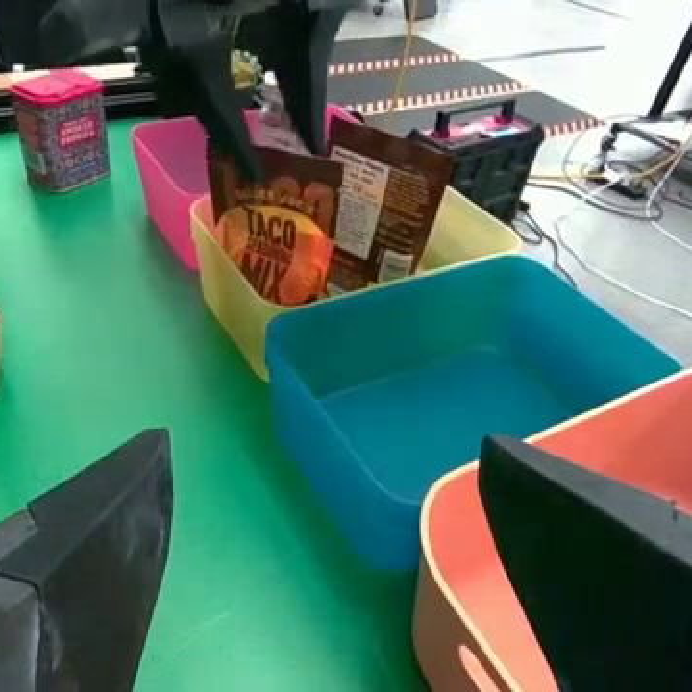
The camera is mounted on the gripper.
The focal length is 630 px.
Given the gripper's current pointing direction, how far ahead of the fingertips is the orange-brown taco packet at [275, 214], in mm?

258 mm forward.

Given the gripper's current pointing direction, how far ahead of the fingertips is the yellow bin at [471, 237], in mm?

330 mm forward.

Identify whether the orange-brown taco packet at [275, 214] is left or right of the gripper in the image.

Hmm, left.

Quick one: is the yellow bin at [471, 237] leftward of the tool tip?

no

